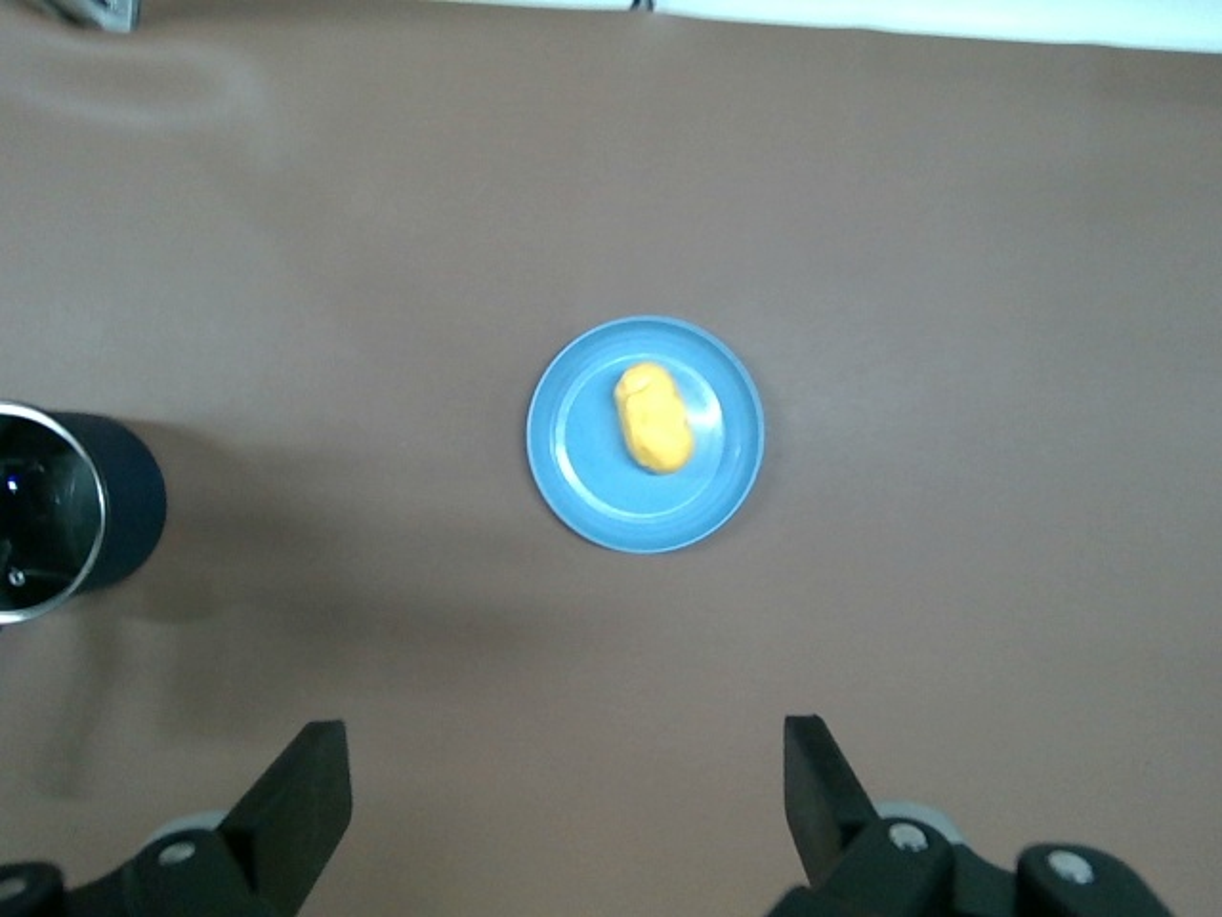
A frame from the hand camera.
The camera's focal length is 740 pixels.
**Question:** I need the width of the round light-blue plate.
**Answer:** Roughly 19.8 cm.

